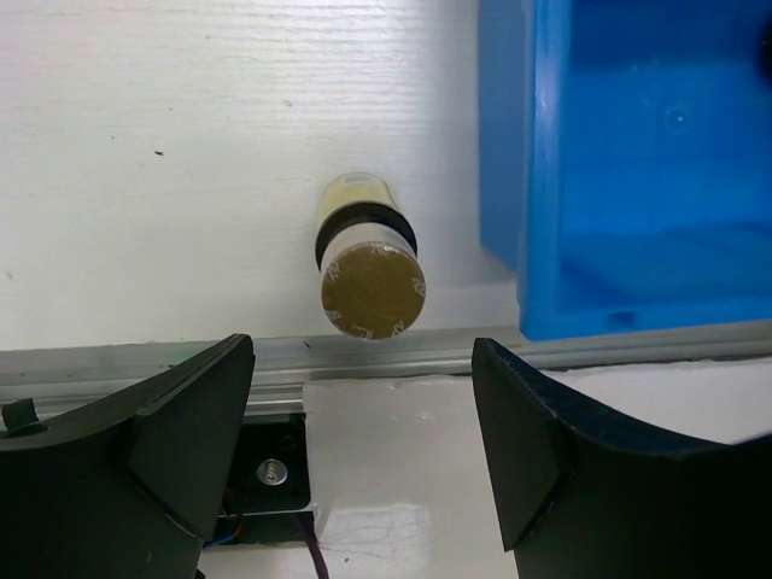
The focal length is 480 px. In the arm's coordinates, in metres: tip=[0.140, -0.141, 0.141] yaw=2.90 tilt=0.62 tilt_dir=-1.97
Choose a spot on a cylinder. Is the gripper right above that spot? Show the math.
Cylinder: pixel (374, 284)
Going straight down, the gripper lands at: (345, 261)
Offset right in the image ≈ 0.003 m
Offset up in the image ≈ 0.025 m (measured in the arm's xy plane; from this camera angle, the point appears below the landing spot)
Image right, in the arm's axes = (cos(yaw), sin(yaw)) = (cos(2.90), sin(2.90)) = (-0.971, 0.239)
Image up, in the arm's axes = (-sin(yaw), cos(yaw)) = (-0.239, -0.971)
Move = offset right × image right + offset up × image up = 0.003 × (-0.971, 0.239) + 0.025 × (-0.239, -0.971) = (-0.009, -0.024) m
Target = tip + move = (0.140, -0.141) + (-0.009, -0.024) = (0.131, -0.165) m
Length of the move = √((-0.009)² + (-0.024)²) = 0.026 m
Lined up (within 0.02 m)? 0.026 ≥ 0.02, so no
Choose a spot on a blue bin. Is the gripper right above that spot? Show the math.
Blue bin: pixel (625, 109)
Going straight down, the gripper lands at: (345, 261)
Offset right in the image ≈ 0.156 m
Offset up in the image ≈ 0.084 m
Image right, in the arm's axes = (cos(yaw), sin(yaw)) = (cos(2.90), sin(2.90)) = (-0.971, 0.239)
Image up, in the arm's axes = (-sin(yaw), cos(yaw)) = (-0.239, -0.971)
Move = offset right × image right + offset up × image up = 0.156 × (-0.971, 0.239) + 0.084 × (-0.239, -0.971) = (-0.172, -0.044) m
Target = tip + move = (0.140, -0.141) + (-0.172, -0.044) = (-0.032, -0.185) m
Length of the move = √((-0.172)² + (-0.044)²) = 0.178 m
Lined up (within 0.02 m)? 0.178 ≥ 0.02, so no
